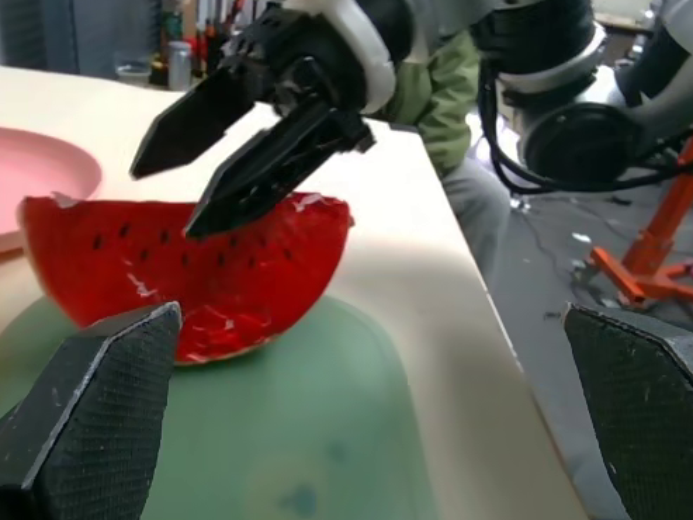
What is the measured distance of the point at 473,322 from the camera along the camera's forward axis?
358mm

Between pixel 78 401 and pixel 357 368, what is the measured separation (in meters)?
0.24

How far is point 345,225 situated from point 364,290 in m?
0.09

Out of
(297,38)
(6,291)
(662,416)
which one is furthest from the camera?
(6,291)

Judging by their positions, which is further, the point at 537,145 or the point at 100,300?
the point at 537,145

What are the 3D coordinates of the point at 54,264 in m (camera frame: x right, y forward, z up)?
(-0.130, 0.239, -0.002)

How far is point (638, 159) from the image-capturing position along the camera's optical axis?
340 mm

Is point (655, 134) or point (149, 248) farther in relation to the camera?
point (655, 134)

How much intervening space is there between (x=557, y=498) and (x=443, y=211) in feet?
1.03

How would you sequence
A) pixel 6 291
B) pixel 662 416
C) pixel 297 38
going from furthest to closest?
pixel 6 291 > pixel 297 38 > pixel 662 416

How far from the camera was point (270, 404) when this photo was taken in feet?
0.86

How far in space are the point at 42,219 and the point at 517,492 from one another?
241mm

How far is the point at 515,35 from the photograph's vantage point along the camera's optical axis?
301 millimetres

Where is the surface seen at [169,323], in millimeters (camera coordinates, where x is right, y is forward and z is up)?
(-30, 94, -11)

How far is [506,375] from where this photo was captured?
31.7cm

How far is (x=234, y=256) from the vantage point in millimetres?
268

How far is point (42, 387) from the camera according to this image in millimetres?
65

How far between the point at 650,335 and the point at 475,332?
10.86 inches

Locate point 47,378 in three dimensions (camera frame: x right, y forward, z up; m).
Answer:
(-0.037, 0.066, -0.015)

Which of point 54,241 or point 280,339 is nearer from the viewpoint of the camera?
point 54,241

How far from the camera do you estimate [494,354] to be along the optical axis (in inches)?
13.07

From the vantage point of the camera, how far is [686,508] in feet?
0.23

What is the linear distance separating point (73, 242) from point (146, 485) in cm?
19.0
